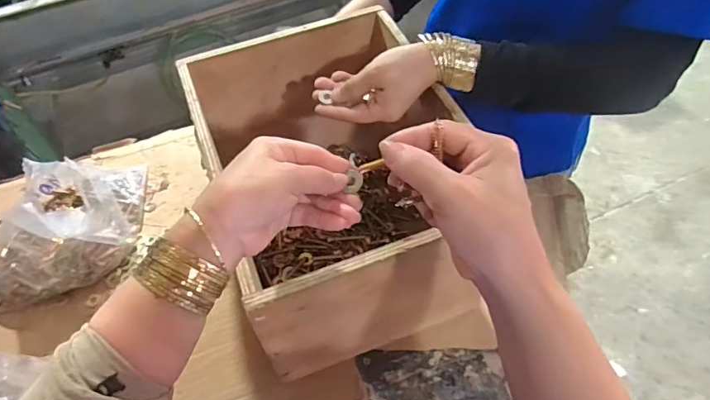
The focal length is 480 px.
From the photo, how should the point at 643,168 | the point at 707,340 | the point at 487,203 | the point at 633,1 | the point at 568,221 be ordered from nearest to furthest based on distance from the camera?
the point at 487,203
the point at 633,1
the point at 568,221
the point at 707,340
the point at 643,168

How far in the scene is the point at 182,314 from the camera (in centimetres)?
28.7

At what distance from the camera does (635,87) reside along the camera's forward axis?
1.687 feet

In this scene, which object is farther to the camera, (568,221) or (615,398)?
(568,221)

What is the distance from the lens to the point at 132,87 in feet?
6.259

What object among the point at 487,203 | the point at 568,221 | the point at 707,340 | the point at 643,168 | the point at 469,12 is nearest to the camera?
the point at 487,203

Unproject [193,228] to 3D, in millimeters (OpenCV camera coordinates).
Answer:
(-100, 18, 290)

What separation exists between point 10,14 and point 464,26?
1.331 meters

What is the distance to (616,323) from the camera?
4.782ft

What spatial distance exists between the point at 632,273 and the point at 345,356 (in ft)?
4.450

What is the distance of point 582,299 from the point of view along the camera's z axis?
4.980 feet

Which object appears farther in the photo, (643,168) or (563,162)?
(643,168)

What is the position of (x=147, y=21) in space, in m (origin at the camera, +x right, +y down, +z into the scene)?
(-0.673, -0.580, 1.488)

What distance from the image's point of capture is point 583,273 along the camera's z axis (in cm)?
156.1

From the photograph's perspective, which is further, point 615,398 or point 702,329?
point 702,329

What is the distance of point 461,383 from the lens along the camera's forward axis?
22.59 inches

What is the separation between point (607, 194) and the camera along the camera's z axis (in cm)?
177.7

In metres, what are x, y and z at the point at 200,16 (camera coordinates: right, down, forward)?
(-0.521, -0.617, 1.557)

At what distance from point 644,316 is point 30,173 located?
1646 millimetres

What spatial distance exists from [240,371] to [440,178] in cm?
41.2

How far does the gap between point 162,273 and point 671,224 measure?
70.14 inches

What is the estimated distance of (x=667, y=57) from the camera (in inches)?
19.66

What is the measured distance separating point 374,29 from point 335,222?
0.356m
